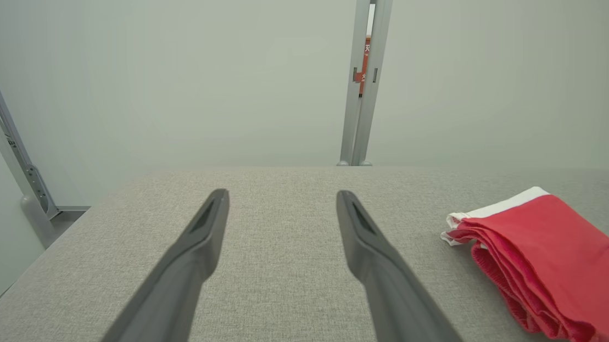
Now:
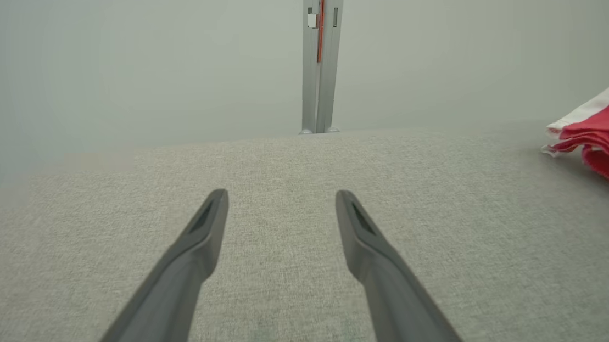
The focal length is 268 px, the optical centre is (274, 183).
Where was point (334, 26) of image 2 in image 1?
[373, 81]
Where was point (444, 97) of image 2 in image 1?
[466, 143]
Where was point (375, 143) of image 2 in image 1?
[401, 177]
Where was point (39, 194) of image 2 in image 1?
[168, 192]
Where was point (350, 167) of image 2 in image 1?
[381, 192]
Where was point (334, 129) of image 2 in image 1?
[367, 162]
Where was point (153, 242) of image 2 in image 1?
[256, 225]
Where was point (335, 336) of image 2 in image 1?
hidden
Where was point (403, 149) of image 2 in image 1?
[422, 183]
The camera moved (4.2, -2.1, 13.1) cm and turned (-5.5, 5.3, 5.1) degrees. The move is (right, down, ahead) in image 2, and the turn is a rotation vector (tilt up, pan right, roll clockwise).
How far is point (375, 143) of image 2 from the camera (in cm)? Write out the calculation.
Same point in image 1: (401, 177)
Lens distortion: small
With the camera's turn undone = (401, 177) rotated by (5.5, -5.3, -5.1) degrees = (371, 142)
Shift in x = 371 - 375 = -4 px, too small to triangulate
Depth by eye ≈ 32.6 cm
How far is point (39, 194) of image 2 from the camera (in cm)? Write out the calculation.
Same point in image 1: (168, 192)
Lens distortion: too large to triangulate
Depth by eye ≈ 27.4 cm
